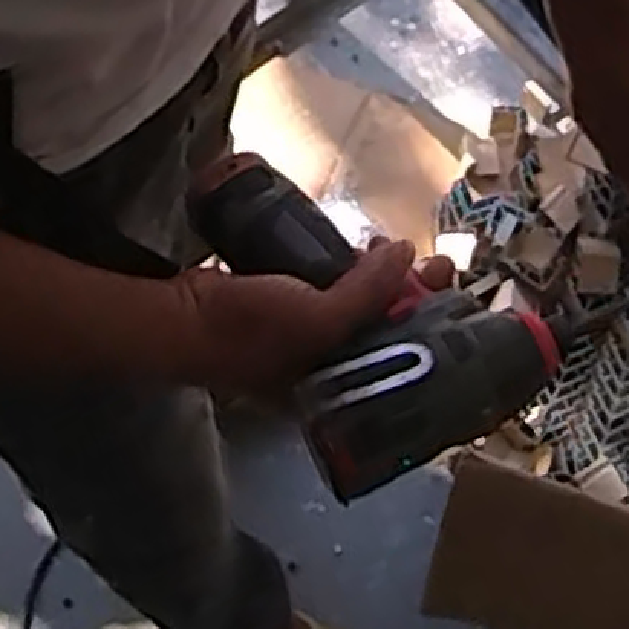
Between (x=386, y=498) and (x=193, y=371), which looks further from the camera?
(x=386, y=498)

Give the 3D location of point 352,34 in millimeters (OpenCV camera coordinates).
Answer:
(50, -356, 1394)

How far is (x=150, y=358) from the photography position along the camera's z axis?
0.47m

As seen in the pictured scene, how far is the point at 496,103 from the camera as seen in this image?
1.35 meters

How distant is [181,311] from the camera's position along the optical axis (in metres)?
0.48

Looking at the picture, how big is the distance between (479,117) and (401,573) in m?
0.57

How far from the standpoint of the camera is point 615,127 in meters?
0.46

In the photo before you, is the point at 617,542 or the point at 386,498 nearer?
the point at 617,542

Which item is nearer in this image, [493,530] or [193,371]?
[193,371]

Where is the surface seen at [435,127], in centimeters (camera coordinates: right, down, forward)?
(14.9, -22.9, 132.6)

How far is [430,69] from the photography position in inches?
54.26

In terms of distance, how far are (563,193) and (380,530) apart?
0.45 metres

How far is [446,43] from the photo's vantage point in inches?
54.70

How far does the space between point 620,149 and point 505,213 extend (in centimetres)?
77.9

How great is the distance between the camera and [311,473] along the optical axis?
3.940 ft

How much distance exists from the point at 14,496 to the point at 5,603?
0.379 feet

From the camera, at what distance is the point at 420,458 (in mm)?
451

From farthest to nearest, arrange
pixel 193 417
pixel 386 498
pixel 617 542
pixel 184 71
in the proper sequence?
1. pixel 386 498
2. pixel 617 542
3. pixel 193 417
4. pixel 184 71

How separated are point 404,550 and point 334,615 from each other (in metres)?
0.11

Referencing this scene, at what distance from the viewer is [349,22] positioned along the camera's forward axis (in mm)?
1397

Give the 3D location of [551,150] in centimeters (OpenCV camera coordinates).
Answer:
(28.2, -19.5, 127.1)

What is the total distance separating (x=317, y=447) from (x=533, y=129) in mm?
964

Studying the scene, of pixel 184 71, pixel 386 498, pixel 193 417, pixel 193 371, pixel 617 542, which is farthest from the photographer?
pixel 386 498
